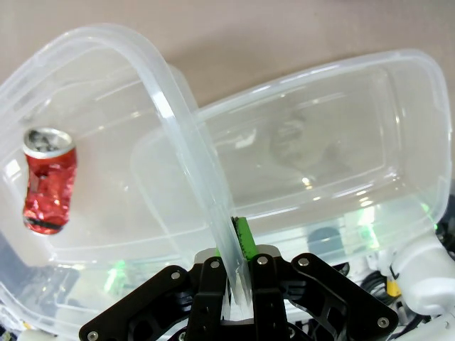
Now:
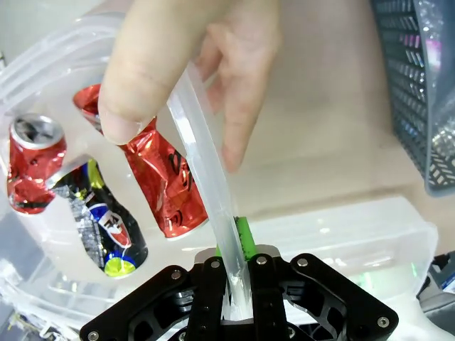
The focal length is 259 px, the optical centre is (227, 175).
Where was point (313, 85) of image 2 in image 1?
out of view
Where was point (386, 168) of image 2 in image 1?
[344, 24]
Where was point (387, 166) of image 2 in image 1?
[344, 22]
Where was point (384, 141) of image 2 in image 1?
out of view
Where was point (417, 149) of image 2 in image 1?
out of view
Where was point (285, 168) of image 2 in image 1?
[213, 38]
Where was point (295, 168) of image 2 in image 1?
[225, 35]
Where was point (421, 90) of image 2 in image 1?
out of view
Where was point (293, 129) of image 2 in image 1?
out of view
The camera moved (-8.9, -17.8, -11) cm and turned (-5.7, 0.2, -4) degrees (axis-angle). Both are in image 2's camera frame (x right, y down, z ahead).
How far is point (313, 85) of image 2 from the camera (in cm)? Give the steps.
In image 1: out of view, so can't triangulate
Estimated depth: about 29.8 cm
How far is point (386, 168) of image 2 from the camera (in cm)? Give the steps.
In image 1: (344, 24)
Lens distortion: too large to triangulate
Estimated depth: about 33.4 cm
